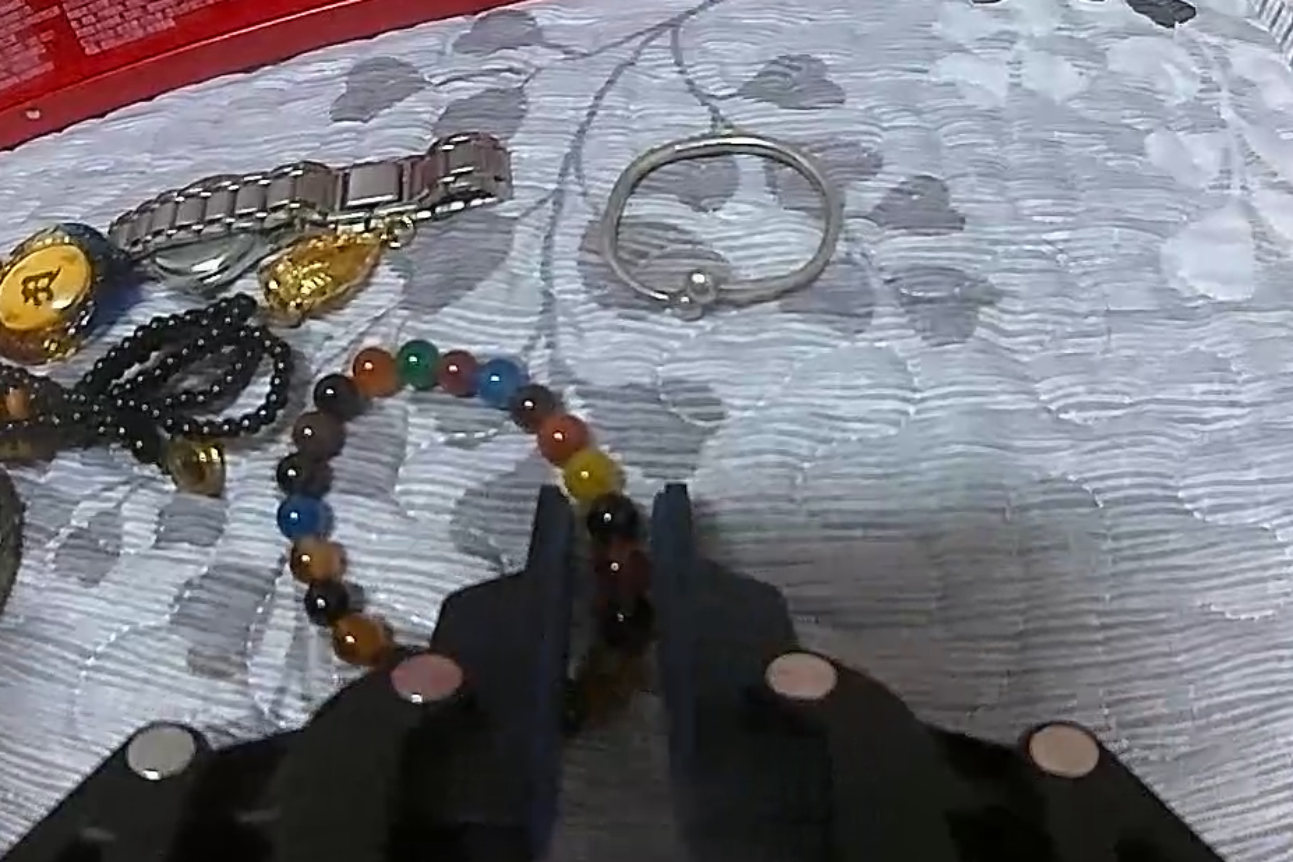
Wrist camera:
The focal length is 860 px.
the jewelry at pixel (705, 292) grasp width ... 4.7 centimetres
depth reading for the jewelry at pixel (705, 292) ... 15.2 centimetres
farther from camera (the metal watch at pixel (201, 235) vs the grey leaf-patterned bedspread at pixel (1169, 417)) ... the metal watch
